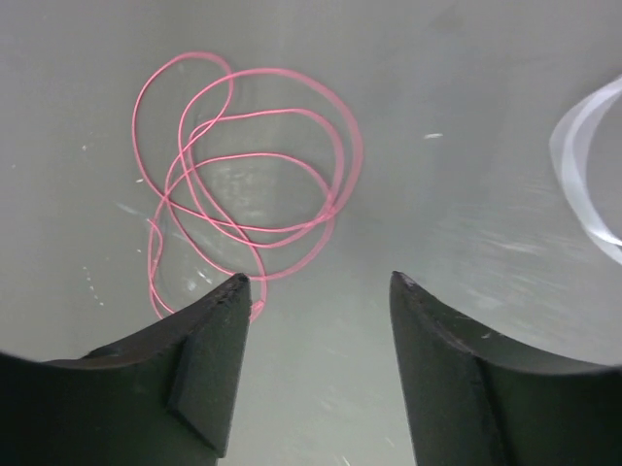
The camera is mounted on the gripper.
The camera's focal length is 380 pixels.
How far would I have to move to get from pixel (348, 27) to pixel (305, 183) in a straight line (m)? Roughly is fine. 0.08 metres
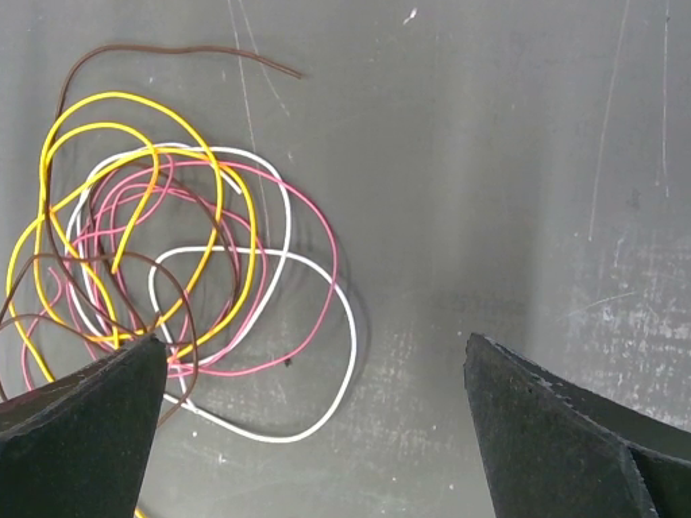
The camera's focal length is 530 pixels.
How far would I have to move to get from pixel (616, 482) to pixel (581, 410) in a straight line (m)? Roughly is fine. 0.02 metres
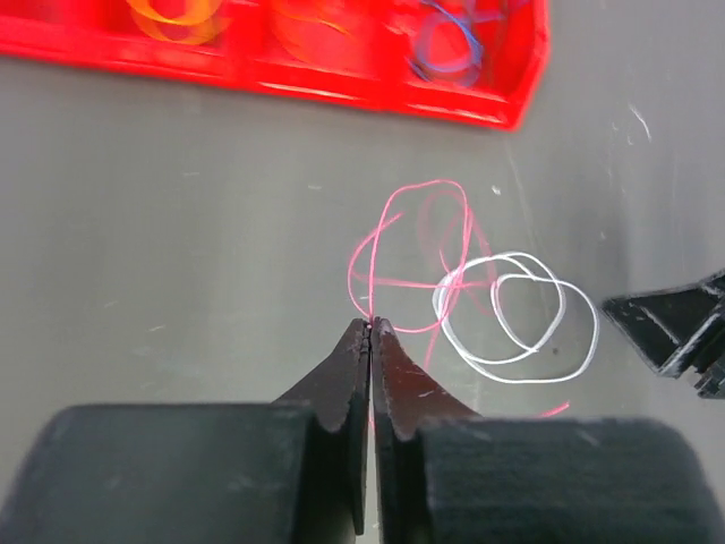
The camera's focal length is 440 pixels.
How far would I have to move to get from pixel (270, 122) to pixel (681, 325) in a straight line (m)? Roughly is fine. 0.36 metres
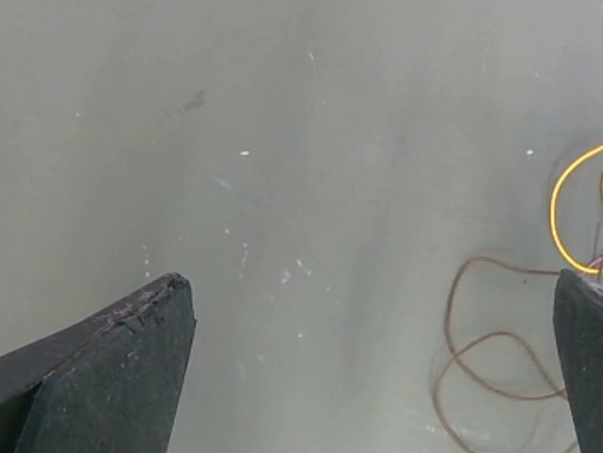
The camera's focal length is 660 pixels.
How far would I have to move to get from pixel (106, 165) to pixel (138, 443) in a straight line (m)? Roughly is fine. 0.25 metres
